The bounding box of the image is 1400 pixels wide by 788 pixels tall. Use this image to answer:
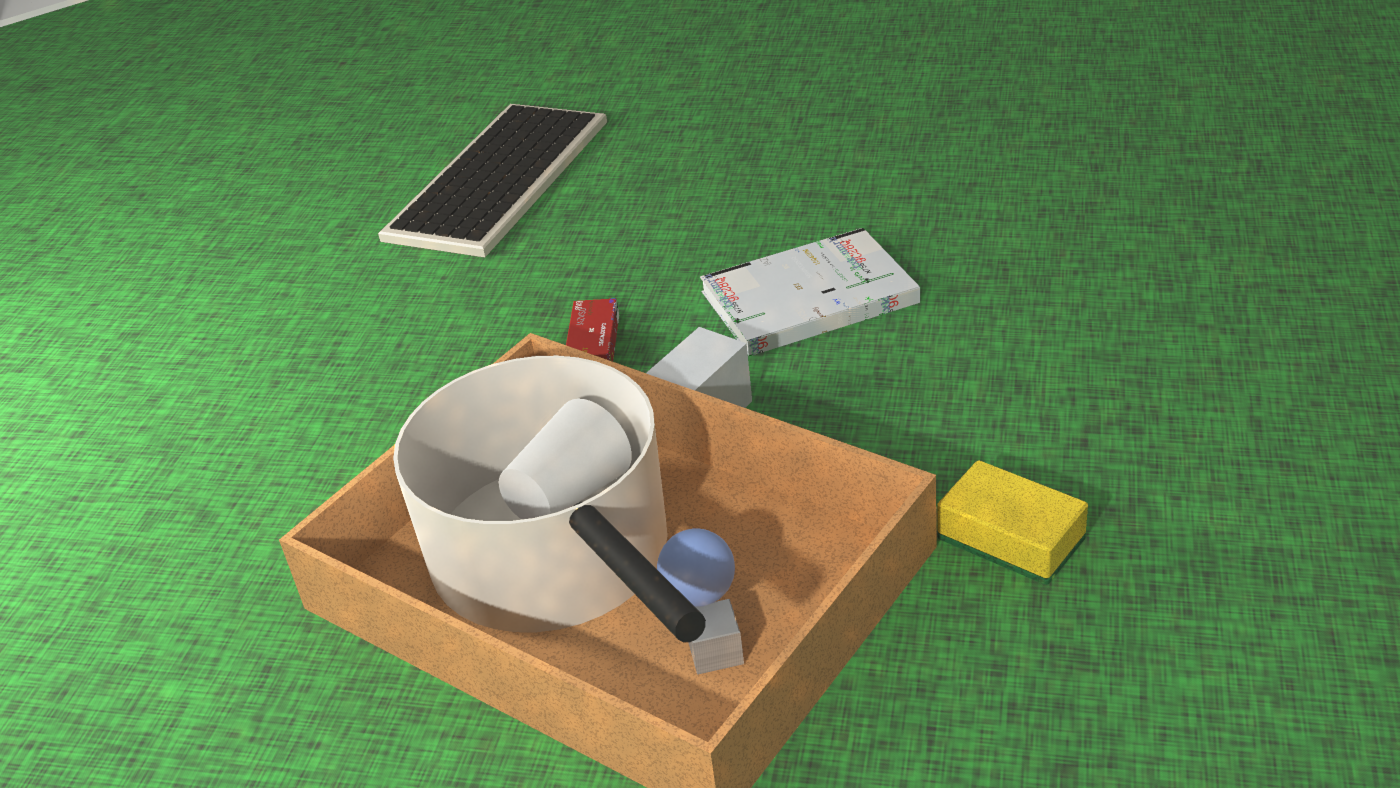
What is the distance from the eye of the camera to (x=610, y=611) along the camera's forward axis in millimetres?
1149

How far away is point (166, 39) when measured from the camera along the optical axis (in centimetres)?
211.9

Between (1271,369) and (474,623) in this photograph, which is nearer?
(474,623)

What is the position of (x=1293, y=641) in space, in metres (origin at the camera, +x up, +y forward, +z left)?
(-0.175, 1.063, -0.420)

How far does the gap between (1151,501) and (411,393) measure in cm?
66.6

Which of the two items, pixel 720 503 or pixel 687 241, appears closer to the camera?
pixel 720 503

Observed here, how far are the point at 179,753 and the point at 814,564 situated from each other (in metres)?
0.488

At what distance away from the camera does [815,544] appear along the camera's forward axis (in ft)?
3.884

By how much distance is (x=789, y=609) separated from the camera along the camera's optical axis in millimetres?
1132

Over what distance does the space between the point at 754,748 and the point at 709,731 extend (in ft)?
0.195

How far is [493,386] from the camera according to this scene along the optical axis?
1229 mm

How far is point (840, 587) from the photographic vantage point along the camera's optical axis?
104.5cm

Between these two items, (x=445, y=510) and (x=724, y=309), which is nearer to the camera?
(x=445, y=510)

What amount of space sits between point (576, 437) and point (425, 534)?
0.457 feet

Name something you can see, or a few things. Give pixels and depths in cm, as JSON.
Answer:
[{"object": "pot", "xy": [546, 550], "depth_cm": 108.7}, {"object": "book", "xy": [809, 290], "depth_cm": 143.6}]

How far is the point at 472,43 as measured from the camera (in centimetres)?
200.5

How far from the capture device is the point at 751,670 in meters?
1.088

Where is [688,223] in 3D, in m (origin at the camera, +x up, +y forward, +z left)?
(0.180, 1.589, 0.012)
